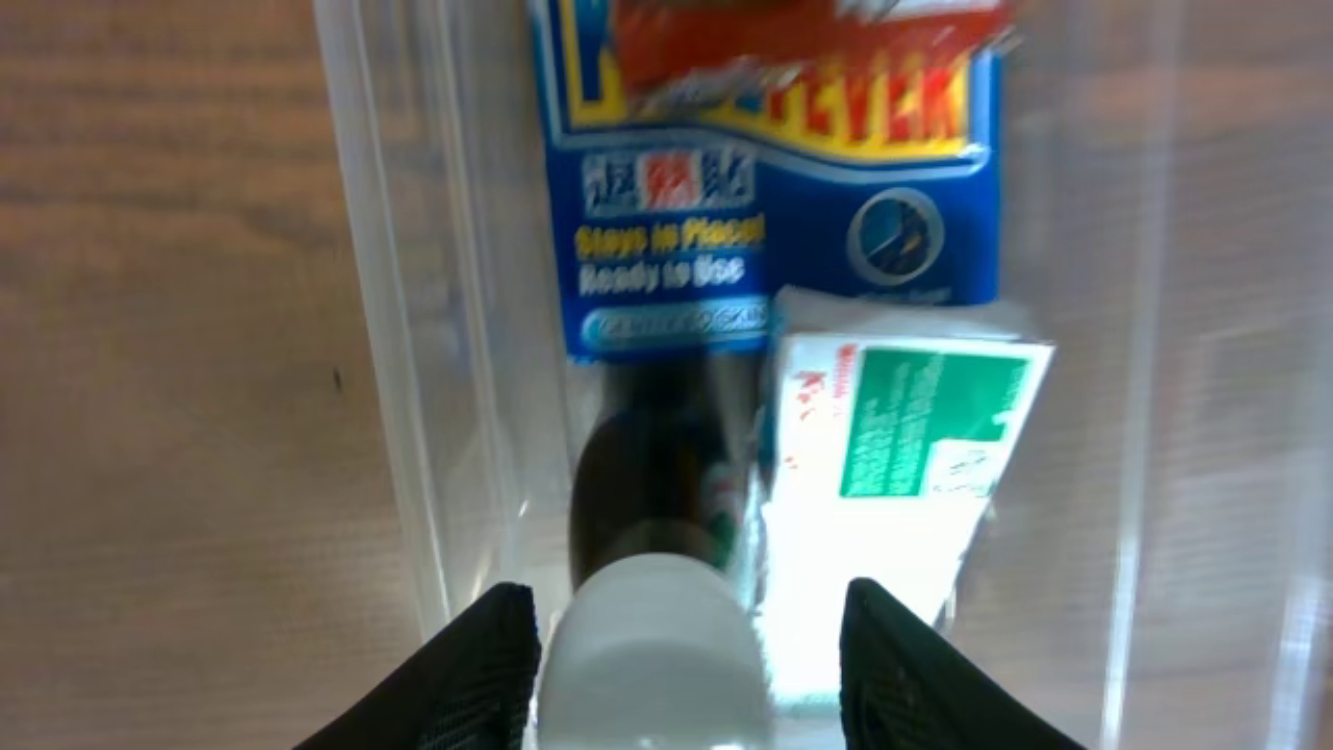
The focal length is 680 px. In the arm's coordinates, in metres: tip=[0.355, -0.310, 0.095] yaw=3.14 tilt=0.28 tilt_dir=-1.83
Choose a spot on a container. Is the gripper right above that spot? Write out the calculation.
Container: at (1140, 615)
Going straight down, the gripper lands at: (641, 428)
Offset right in the image ≈ 0.159 m
Offset up in the image ≈ -0.063 m
Image right, in the arm's axes = (cos(yaw), sin(yaw)) = (cos(3.14), sin(3.14)) = (-1.000, 0.002)
Image up, in the arm's axes = (-sin(yaw), cos(yaw)) = (-0.002, -1.000)
Move = offset right × image right + offset up × image up = 0.159 × (-1.000, 0.002) + (-0.063) × (-0.002, -1.000) = (-0.159, 0.063) m
Target = tip + move = (0.355, -0.310) + (-0.159, 0.063) = (0.196, -0.247) m
Length of the move = √((-0.159)² + 0.063²) = 0.171 m
Lined up (within 0.02 m)? 0.171 ≥ 0.02, so no
